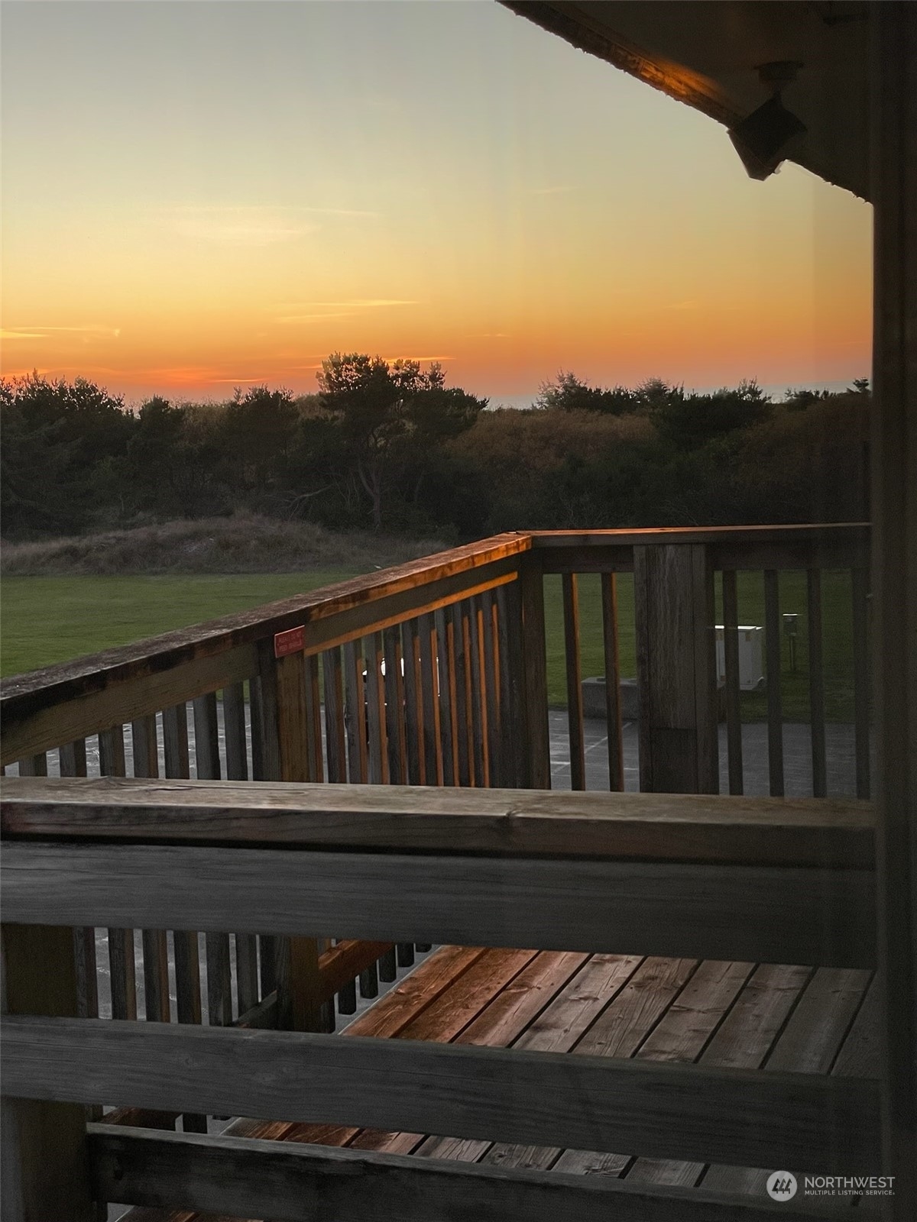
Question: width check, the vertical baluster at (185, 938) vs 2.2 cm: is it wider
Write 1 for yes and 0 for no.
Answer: 1

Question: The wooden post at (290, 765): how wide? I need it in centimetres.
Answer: Approx. 9.5 cm

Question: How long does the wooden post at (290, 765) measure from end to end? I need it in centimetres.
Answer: Approx. 92.2 cm

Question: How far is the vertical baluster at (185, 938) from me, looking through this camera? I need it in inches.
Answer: Approx. 152.0 in

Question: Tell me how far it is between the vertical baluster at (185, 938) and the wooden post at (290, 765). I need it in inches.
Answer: Approx. 25.5 in

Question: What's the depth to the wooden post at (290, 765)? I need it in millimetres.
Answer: Approx. 4402 mm

